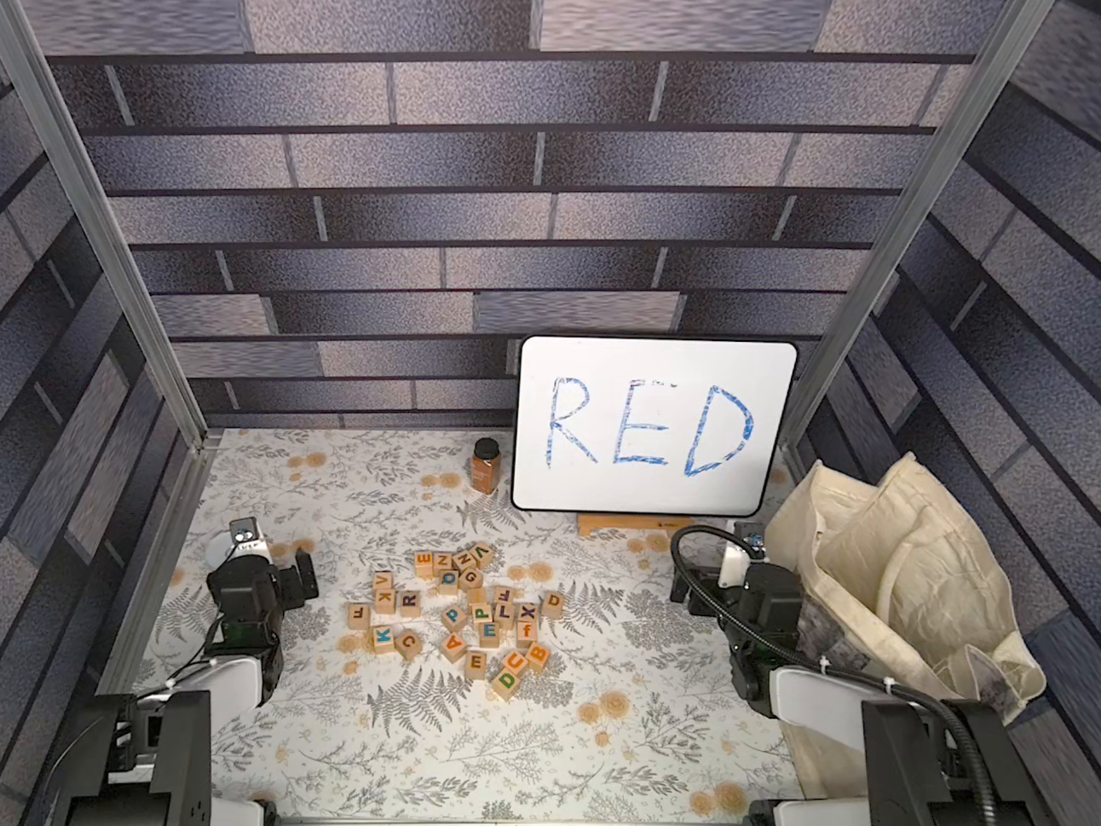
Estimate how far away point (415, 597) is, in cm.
97.3
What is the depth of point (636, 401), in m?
0.958
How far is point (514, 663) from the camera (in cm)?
89.7
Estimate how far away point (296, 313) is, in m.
1.072
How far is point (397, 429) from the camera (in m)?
1.256
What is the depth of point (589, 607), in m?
0.992
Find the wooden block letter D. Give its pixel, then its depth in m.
(504, 684), 0.881 m
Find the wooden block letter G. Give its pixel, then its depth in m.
(408, 643), 0.919 m
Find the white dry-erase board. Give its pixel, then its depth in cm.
(602, 424), 98.0 cm
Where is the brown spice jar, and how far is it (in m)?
(486, 462), 1.081 m
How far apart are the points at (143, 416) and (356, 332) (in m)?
0.403
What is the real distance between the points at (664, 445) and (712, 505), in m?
0.136
